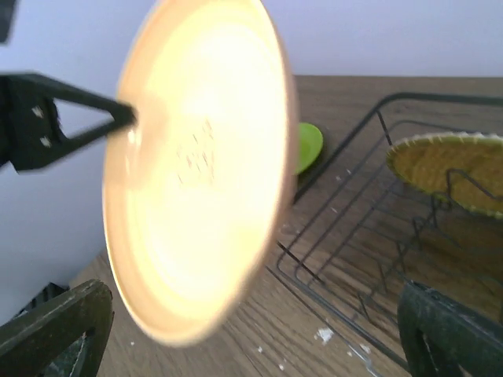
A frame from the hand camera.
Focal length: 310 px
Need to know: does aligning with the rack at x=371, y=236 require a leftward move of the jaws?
no
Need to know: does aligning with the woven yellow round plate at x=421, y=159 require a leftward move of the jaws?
no
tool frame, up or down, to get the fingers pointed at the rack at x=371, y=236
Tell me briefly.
It's down in the gripper's frame.
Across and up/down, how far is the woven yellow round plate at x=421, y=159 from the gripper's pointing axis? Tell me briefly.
Move 15.0 cm right and 2.0 cm down.
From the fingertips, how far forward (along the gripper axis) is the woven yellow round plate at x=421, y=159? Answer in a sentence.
Along the gripper's pointing direction, the woven yellow round plate at x=421, y=159 lies ahead of the fingertips by 18.9 cm.
